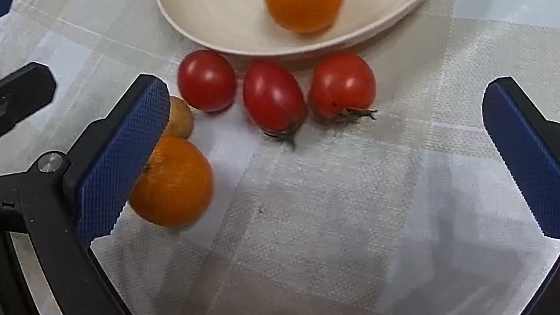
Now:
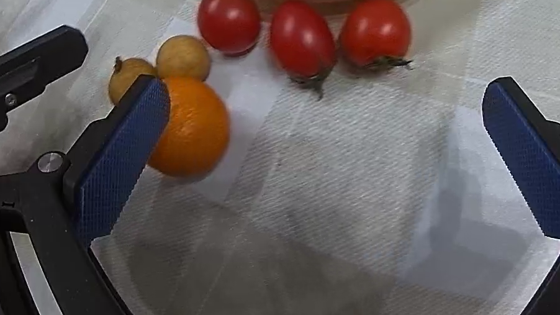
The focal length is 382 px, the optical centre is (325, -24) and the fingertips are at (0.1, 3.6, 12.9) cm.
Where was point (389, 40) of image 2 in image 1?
[353, 93]
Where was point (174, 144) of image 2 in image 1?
[162, 195]
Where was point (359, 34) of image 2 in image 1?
[325, 89]
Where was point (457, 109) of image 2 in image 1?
[425, 152]
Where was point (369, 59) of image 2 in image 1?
[335, 113]
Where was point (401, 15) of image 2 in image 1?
[364, 68]
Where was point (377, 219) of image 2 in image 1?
[356, 261]
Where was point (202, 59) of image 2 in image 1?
[184, 118]
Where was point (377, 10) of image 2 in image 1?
[340, 65]
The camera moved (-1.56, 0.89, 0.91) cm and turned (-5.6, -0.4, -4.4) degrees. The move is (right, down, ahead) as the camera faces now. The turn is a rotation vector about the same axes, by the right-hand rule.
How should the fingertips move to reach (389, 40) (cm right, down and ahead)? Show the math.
In image 1: (353, 93)
Lens distortion: small
Without the rotation = (353, 93) rotated by (5.6, 0.4, 4.4) degrees = (348, 55)
Parallax in x = 348 - 389 = -41 px
Pixels from centre = 348 - 325 = 23 px
Depth = (focal length × move right - pixels from centre × move ahead) / parallax = (382 × (-1.56) - 23 × 0.91) / (-41) = (-595.92 - 20.93) / (-41) = -616.85 / (-41) = 15.0 cm
Right of the camera = (x - centre x) × depth / focal length = (389 - 325) × 15.0 / 382 = 2.5 cm
Down from the camera = (y - centre y) × depth / focal length = (40 - (-24)) × 15.0 / 382 = 2.5 cm
Offset = (right, down, depth) - fingertips = (2.5, 2.5, 15.0) - (0.1, 3.6, 12.9) = (2.4, -1.1, 2.1) cm
Between the fingers? no
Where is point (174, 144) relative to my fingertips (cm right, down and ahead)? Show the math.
In image 1: (162, 195)
Lens distortion: too large to triangulate
Depth by eye ≈ 11.9 cm
Right of the camera ≈ -5.4 cm
Down from the camera ≈ 6.0 cm
Offset = (right, down, depth) - fingertips = (-5.4, 6.0, 11.9) - (0.1, 3.6, 12.9) = (-5.5, 2.4, -1.0) cm
Between the fingers? no
